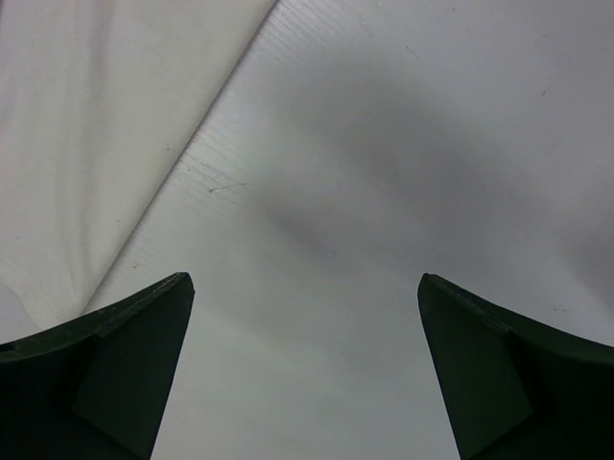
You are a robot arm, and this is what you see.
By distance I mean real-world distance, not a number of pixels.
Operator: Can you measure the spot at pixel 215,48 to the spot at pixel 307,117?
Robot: 5 cm.
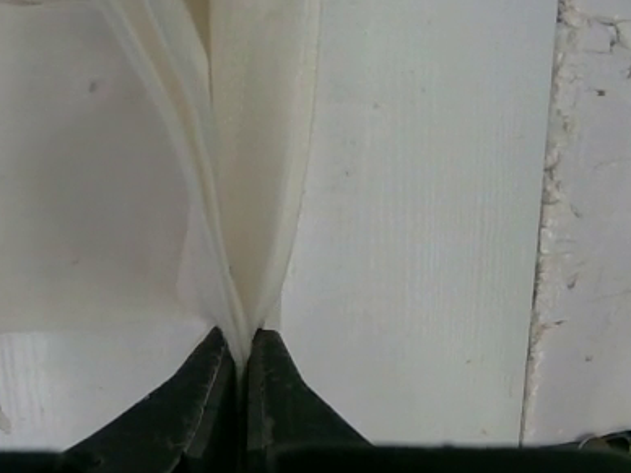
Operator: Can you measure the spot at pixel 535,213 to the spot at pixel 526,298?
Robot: 5 cm.
